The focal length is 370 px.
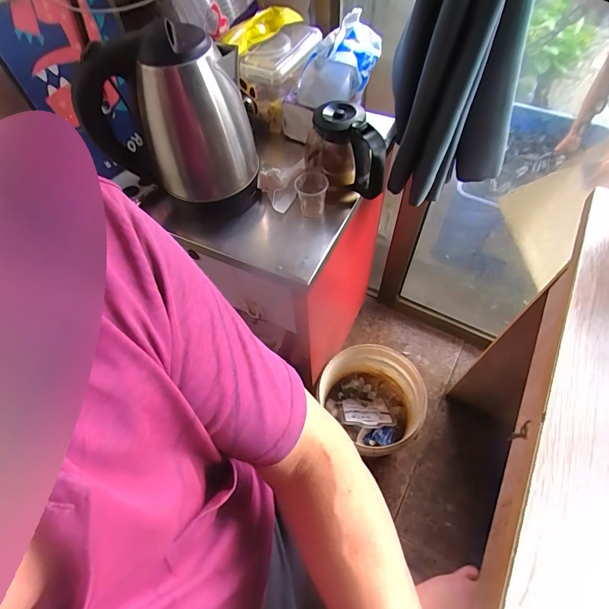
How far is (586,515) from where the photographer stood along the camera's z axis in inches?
12.65

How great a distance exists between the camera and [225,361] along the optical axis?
24.7 centimetres

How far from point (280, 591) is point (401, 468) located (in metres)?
0.722

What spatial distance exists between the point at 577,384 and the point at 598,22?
193.2 cm

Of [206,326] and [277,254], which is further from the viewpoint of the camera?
[277,254]

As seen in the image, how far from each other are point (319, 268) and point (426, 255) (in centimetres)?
89.7

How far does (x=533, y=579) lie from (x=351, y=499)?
0.546 feet

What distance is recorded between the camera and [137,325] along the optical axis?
0.193 meters

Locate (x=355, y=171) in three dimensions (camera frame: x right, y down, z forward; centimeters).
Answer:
(8.5, -22.1, 61.4)

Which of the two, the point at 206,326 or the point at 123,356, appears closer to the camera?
the point at 123,356

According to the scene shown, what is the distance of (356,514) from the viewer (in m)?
0.280

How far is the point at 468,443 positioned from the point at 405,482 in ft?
0.698

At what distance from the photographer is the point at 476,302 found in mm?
1103

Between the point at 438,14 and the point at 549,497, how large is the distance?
1.529 ft

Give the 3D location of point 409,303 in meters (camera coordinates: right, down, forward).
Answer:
(0.351, -0.004, 1.243)

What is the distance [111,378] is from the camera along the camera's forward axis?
182 millimetres

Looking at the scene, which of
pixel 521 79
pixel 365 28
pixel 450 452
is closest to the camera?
pixel 365 28

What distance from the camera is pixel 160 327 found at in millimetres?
205

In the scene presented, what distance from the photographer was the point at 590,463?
34.0cm

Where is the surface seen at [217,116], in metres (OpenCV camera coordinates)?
(-0.118, -0.257, 0.506)

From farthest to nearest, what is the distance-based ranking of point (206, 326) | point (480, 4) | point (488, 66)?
1. point (488, 66)
2. point (480, 4)
3. point (206, 326)

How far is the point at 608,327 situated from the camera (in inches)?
16.09

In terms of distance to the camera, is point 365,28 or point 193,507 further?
point 365,28
